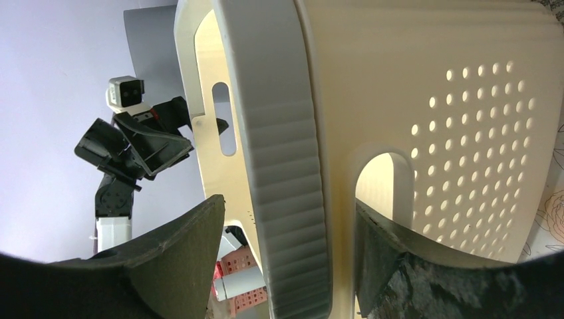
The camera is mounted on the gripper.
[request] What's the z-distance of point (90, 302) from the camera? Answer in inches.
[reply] roughly 2.0 inches
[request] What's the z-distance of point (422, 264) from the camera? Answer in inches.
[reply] roughly 2.4 inches
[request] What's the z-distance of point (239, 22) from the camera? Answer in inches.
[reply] roughly 3.6 inches
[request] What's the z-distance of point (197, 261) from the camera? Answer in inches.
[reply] roughly 3.9 inches
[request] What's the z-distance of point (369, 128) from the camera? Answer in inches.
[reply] roughly 5.0 inches
